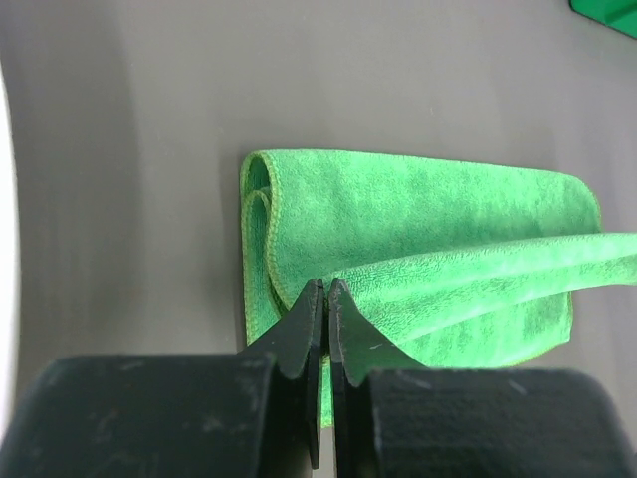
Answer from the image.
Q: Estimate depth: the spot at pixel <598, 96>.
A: Approximately 0.412 meters.
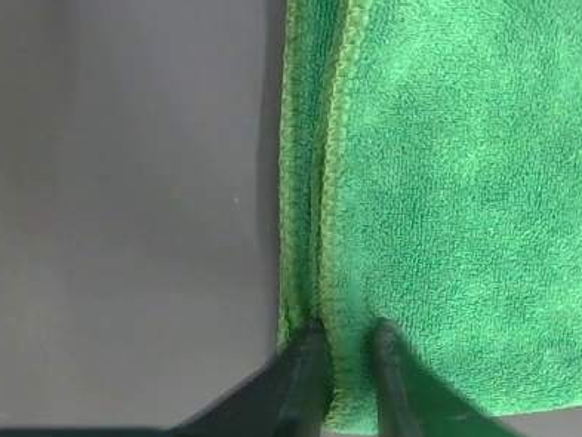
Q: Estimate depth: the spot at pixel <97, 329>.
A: Approximately 0.152 meters.
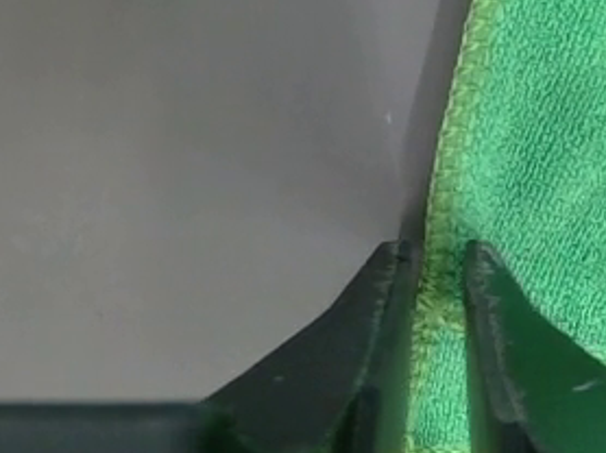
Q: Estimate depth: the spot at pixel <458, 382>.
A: Approximately 0.165 meters.
